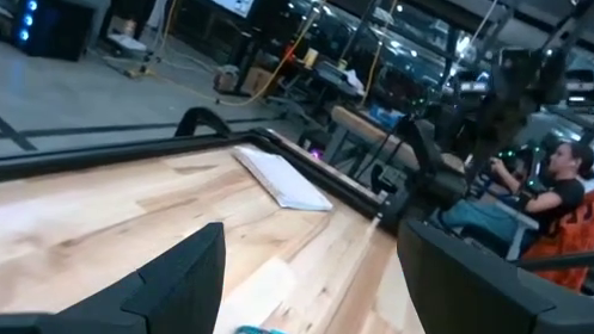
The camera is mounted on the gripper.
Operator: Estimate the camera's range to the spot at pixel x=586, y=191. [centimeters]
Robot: 214
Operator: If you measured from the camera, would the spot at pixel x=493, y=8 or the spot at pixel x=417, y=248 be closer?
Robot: spot at pixel x=417, y=248
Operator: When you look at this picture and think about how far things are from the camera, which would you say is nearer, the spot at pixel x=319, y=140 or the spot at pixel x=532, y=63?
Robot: spot at pixel x=532, y=63
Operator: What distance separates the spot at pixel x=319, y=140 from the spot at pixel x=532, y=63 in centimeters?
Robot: 244
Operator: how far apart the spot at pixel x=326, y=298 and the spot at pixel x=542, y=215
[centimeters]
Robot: 217
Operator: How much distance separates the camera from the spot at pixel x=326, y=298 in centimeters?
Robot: 46
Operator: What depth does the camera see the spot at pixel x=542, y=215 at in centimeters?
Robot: 219
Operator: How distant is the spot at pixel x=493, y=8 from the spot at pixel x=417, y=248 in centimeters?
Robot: 492
